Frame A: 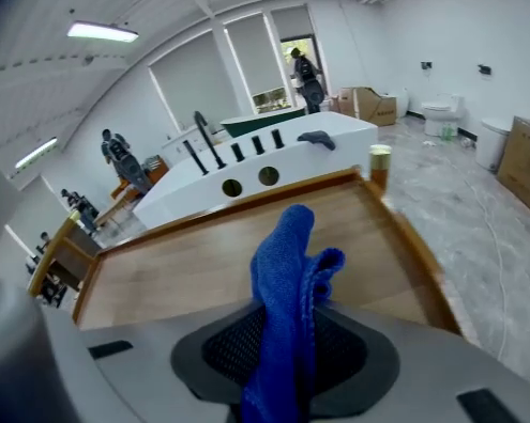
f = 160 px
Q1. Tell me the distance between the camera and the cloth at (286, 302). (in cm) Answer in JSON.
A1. {"estimate_cm": 8.7}

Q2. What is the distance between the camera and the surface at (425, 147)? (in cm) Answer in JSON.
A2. {"estimate_cm": 128.9}

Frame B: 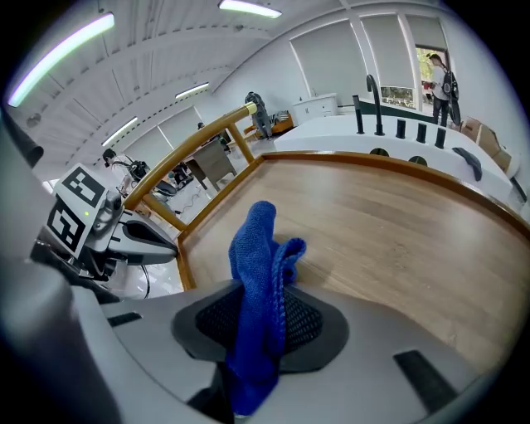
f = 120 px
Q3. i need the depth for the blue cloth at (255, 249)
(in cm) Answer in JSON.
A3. {"estimate_cm": 10.1}

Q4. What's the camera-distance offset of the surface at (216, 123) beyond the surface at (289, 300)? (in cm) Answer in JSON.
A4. {"estimate_cm": 14.8}

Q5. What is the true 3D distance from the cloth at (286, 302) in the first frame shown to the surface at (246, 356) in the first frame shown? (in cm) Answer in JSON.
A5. {"estimate_cm": 3.9}

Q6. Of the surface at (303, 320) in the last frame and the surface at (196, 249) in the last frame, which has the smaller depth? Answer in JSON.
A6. {"estimate": "surface at (303, 320) in the last frame"}

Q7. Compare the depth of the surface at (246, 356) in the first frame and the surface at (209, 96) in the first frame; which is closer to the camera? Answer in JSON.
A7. {"estimate": "surface at (246, 356) in the first frame"}

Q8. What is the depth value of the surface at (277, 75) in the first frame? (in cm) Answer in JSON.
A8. {"estimate_cm": 272.7}

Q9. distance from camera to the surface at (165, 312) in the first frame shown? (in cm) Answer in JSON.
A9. {"estimate_cm": 15.7}

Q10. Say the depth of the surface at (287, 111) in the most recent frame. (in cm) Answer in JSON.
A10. {"estimate_cm": 309.7}

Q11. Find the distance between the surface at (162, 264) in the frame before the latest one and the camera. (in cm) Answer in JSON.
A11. {"estimate_cm": 21.6}

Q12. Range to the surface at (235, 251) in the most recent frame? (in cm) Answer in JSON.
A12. {"estimate_cm": 10.5}

